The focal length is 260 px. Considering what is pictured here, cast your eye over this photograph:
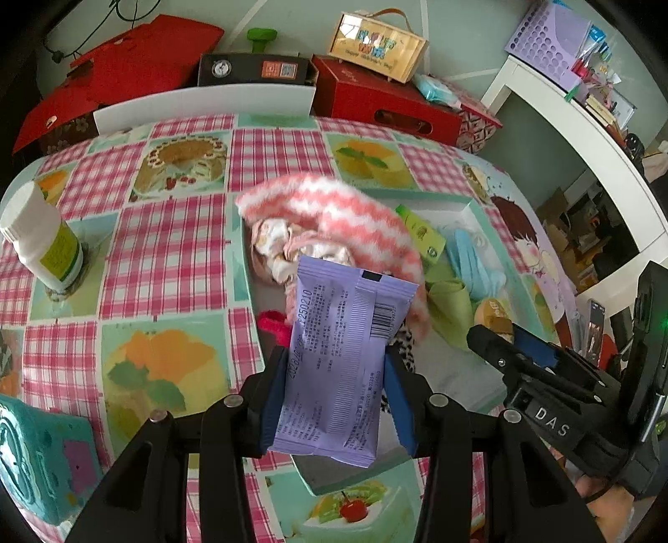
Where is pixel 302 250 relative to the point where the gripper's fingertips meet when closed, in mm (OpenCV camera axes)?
(-21, -60, 44)

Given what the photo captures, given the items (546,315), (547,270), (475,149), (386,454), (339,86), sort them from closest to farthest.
(386,454) < (546,315) < (547,270) < (339,86) < (475,149)

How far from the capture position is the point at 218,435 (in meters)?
0.06

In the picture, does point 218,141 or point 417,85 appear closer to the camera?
point 218,141

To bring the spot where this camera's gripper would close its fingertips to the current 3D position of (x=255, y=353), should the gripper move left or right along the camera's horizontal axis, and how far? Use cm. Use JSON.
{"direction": "left", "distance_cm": 5.6}

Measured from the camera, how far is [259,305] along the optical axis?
0.19 m

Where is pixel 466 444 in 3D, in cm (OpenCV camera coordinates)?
(3.8, 4.4, 5.5)

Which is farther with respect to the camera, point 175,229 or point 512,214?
point 512,214

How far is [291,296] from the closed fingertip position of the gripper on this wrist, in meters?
0.06

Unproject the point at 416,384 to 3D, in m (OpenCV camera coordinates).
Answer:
(0.031, 0.037, 0.088)

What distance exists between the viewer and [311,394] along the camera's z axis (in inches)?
4.30

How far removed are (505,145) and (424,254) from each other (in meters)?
1.06

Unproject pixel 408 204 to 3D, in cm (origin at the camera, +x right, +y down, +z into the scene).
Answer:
(8.8, -9.7, 27.8)

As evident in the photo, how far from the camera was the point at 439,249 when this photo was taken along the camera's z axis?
0.24 m

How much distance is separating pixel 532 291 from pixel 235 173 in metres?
0.43

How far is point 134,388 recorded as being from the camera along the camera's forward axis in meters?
0.14

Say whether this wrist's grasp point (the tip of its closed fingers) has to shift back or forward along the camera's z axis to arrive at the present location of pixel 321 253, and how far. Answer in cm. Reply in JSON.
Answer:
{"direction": "forward", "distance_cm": 4.0}

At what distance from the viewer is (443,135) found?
494 millimetres

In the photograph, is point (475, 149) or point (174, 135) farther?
point (475, 149)

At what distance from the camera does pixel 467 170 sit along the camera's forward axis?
39.6 centimetres

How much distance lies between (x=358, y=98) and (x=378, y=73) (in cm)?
17.5

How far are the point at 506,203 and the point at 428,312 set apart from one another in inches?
14.00

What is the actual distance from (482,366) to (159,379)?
288mm

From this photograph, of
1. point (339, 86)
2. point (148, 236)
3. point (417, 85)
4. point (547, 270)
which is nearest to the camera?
point (148, 236)

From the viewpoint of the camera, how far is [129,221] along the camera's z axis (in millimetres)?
194

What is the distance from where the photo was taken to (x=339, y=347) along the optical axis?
117mm

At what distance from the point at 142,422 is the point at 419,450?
187 mm
